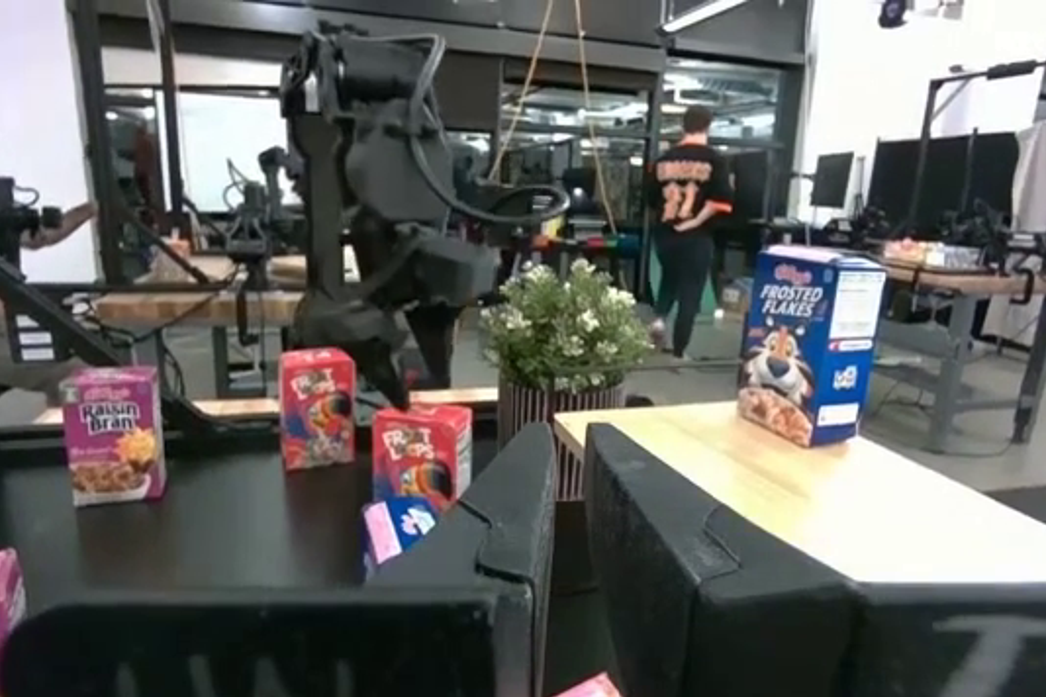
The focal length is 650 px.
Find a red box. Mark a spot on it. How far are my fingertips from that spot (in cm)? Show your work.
Where the fingertips would meet: at (589, 465), depth ≈ 10.9 cm
Red box: at (318, 371), depth ≈ 68.7 cm
Forward = object depth - fingertip depth = 68.7 - 10.9 = 57.8 cm
Right of the fingertips ≈ -23.3 cm
Down from the fingertips ≈ -0.2 cm
Distance = √(forward² + right² + down²) = √(57.8² + (-23.3)² + (-0.2)²) = 62.3 cm
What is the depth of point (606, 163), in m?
5.374
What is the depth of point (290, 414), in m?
0.682
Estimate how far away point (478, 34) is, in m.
4.954
